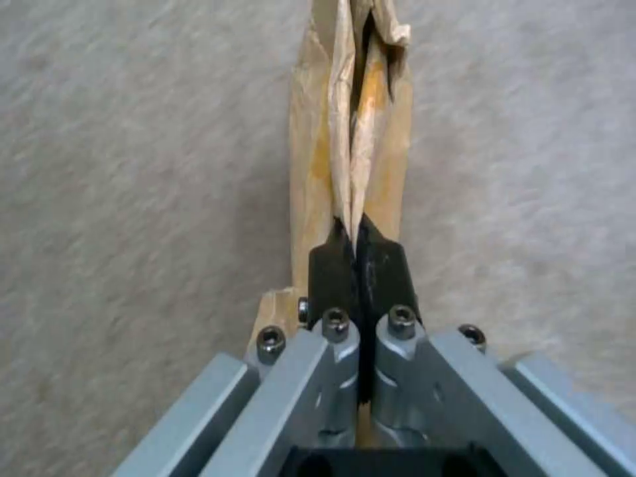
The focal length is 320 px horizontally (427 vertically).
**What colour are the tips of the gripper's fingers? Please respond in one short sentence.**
The tips of the gripper's fingers are black.

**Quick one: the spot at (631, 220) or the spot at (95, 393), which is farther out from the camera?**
The spot at (631, 220).

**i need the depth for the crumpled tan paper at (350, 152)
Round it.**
0.13 m.

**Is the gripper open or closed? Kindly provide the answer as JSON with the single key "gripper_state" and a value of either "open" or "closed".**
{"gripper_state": "closed"}

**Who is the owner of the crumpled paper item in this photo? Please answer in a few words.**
Cannot be determined from the photo.

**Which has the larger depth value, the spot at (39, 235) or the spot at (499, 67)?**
The spot at (499, 67).

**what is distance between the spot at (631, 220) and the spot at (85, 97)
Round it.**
0.40 m.

